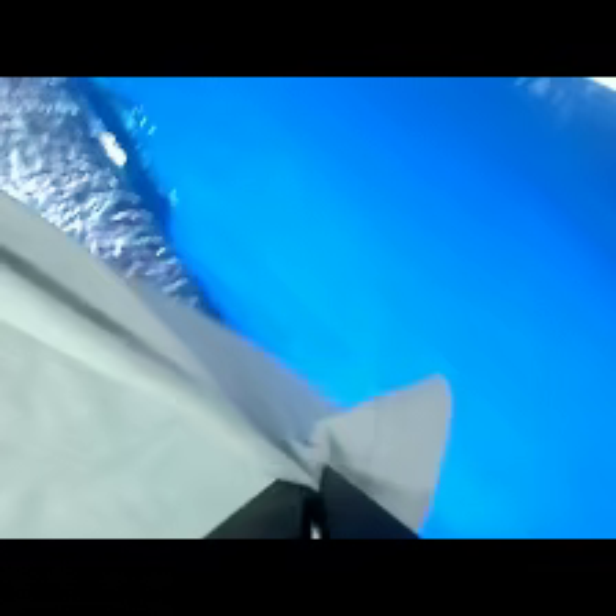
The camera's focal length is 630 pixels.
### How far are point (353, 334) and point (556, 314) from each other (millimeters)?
141 millimeters

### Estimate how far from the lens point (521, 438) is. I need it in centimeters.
39.4 centimeters

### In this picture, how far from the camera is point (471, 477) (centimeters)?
38.3 centimeters

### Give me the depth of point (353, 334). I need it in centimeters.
38.2 centimeters

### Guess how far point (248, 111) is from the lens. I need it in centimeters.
38.8 centimeters

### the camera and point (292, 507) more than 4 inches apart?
yes

